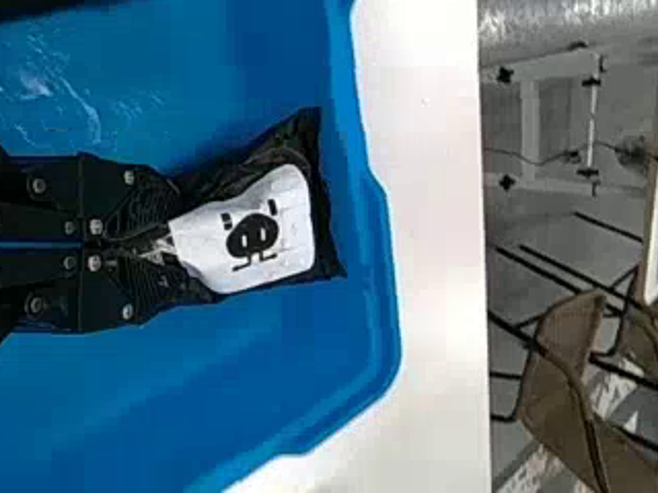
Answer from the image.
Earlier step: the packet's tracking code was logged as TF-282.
What's the range from the camera to the black packet at pixel (323, 220)? No need to be exact.
Answer:
As far as I can tell, the black packet at pixel (323, 220) is 223 millimeters from the camera.
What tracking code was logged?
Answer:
TF-282
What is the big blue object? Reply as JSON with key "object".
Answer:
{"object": "plastic bin"}
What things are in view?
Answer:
A black gripper, a black packet with a white label, a blue bin, a white surface, folding chairs and a metal frame.
How far do you reckon the black packet at pixel (323, 220) is from the spot at (547, 342)? No need to be exact.
Answer:
The distance of the black packet at pixel (323, 220) from the spot at (547, 342) is about 1338 millimeters.
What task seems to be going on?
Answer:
Handling a packet at a bin
Of the spot at (83, 27) and the spot at (297, 358), which one is farther from the camera?
Answer:
Between the spot at (297, 358) and the spot at (83, 27), the greater distance from the camera belongs to the spot at (297, 358).
